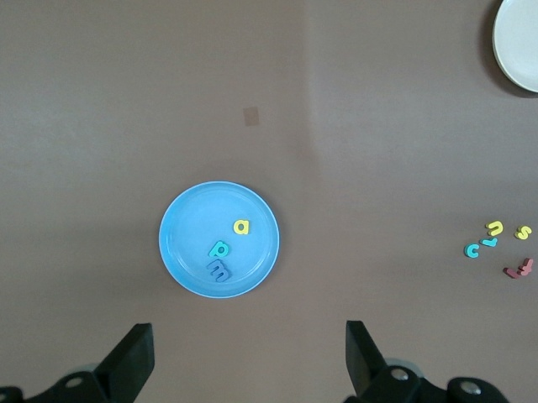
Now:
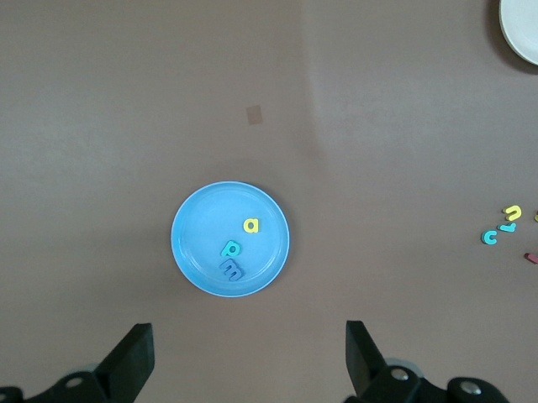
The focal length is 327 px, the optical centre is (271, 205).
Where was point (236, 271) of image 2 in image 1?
[223, 272]
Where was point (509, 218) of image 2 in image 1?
[491, 233]
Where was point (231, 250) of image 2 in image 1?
[220, 251]
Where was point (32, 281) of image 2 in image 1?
[8, 273]
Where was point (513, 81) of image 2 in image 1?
[501, 101]
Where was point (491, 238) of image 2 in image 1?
[473, 251]
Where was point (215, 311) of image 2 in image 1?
[200, 312]
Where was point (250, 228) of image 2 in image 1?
[240, 230]
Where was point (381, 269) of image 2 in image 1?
[367, 277]
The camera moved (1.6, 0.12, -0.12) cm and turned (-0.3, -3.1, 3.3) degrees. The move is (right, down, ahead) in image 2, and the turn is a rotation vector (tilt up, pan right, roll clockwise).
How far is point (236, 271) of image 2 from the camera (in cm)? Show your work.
Match in image 1: (223, 272)
Lens distortion: small
Corrected for the turn = (223, 272) rotated by (0.3, 3.1, -3.3) degrees = (245, 272)
Shift in x = 245 − 236 = 9 px, too small to triangulate
Estimated depth ≈ 56.5 cm
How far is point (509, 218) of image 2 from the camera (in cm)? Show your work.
Match in image 1: (491, 233)
Lens distortion: small
Corrected for the turn = (491, 233) rotated by (0.3, 3.1, -3.3) degrees = (519, 219)
Shift in x = 519 − 509 = 10 px
Pixels from centre = 519 − 271 = 248 px
Depth = (focal length × move right − pixels from centre × move ahead) / shift = (327 × 1.6 − 248 × (-0.12)) / 10 = (523.2 − (-29.76)) / 10 = 552.96 / 10 = 55.3 cm
